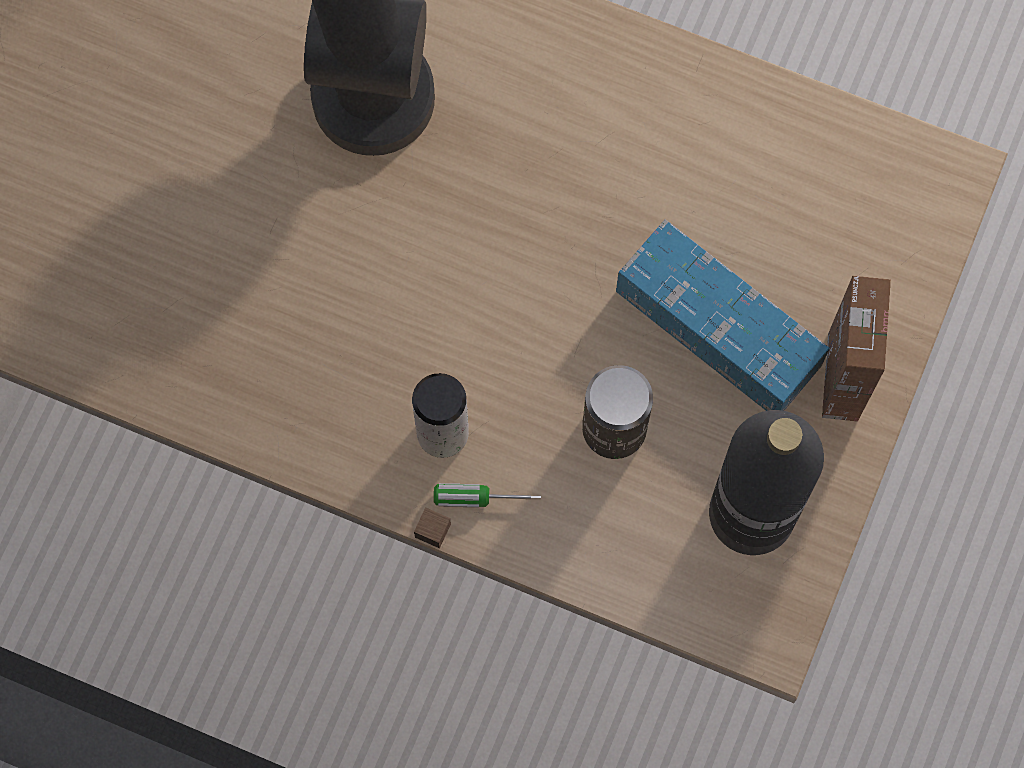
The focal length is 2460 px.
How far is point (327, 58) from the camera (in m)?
2.43
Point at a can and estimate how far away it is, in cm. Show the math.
Position in the image: (440, 415)
Endpoints: (414, 417), (467, 413)
Apparent span = sqrt((467 - 414)^2 + (417 - 413)^2) = 53 px
Actual span ≈ 5.1 cm
Distance from the camera = focal length * actual span / apparent span = 2460 * 5.1 / 53 = 236.7 cm
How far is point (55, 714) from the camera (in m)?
2.01
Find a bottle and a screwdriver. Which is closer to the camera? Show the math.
Bottle: pixel (765, 481), depth ≈ 223.4 cm
Screwdriver: pixel (469, 495), depth ≈ 246.7 cm
Comparison: 223.4 < 246.7
Answer: bottle
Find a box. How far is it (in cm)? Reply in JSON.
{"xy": [856, 348], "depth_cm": 233.7}
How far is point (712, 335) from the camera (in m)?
2.47
